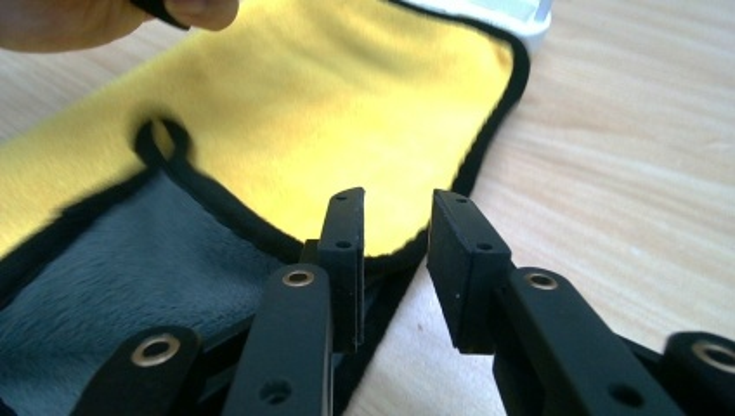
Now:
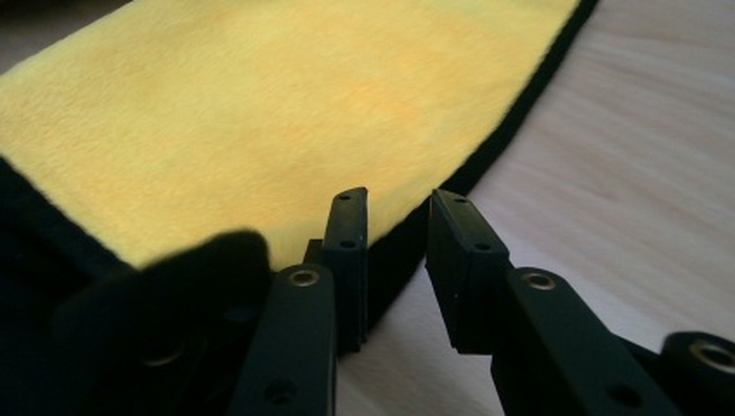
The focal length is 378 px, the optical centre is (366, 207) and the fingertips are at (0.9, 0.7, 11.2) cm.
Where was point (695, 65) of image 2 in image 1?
[623, 154]
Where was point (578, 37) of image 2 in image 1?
[503, 125]
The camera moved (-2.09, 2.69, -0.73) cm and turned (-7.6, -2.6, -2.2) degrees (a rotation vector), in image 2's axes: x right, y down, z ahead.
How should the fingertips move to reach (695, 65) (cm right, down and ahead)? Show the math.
Same point in image 1: (623, 154)
Lens distortion: small
Without the rotation = (623, 154) rotated by (7.6, 2.6, 2.2) degrees = (659, 110)
Disparity in y = 110 − 65 = 45 px
Pixels from centre = 110 − 207 = -97 px
Depth = (focal length × move down − pixels from centre × move ahead) ÷ disparity = (378 × 2.69 − (-97) × (-0.73)) ÷ 45 = (1016.82 − 70.81) ÷ 45 = 946.01 ÷ 45 = 21.0 cm
Right of the camera ≈ 18.4 cm
Down from the camera ≈ -8.0 cm
From the fingertips = (right, down, depth) − fingertips = (18.4, -8.0, 21.0) − (0.9, 0.7, 11.2) = (17.5, -8.7, 9.8) cm
Is that point where the fingertips would close? no
